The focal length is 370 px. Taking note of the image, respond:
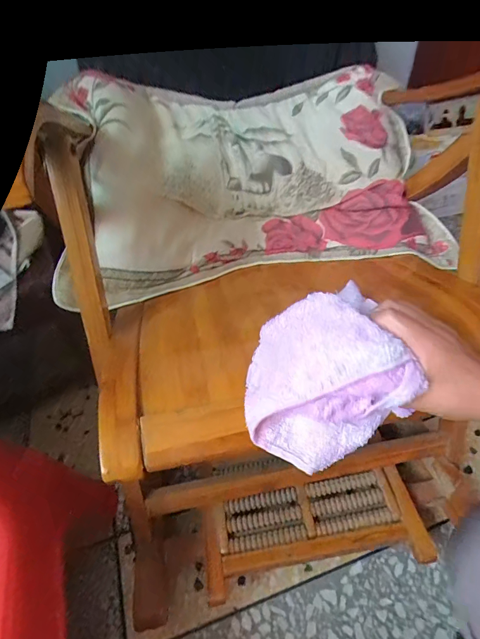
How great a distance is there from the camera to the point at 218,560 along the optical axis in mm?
510

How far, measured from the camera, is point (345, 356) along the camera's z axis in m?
0.298

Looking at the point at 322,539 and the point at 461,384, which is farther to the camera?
the point at 322,539

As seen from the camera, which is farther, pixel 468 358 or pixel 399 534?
pixel 399 534

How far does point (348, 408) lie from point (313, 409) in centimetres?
3.2

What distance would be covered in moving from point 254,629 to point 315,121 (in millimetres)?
775

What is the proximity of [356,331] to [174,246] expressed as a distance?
34.4cm

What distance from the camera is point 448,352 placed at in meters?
0.304

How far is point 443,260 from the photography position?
23.94 inches

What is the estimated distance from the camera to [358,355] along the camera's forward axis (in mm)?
296

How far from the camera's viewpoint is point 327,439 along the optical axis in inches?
12.96

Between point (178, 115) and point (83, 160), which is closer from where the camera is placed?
point (83, 160)

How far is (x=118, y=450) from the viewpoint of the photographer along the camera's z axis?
1.073 feet

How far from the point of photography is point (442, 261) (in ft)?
1.996

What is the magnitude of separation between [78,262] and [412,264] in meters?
0.453

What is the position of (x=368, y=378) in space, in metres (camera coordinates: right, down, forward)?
(0.104, 0.048, 0.296)

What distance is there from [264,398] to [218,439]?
0.057 m

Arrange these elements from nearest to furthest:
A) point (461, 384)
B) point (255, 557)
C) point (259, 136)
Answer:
point (461, 384)
point (255, 557)
point (259, 136)

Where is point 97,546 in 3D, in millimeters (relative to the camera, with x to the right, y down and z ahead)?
(-230, 365, 590)

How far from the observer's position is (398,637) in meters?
0.514

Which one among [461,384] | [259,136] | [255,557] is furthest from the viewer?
[259,136]

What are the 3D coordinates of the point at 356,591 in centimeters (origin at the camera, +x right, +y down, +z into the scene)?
(17.6, 41.1, 55.2)

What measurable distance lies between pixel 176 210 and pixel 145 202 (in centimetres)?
5.1
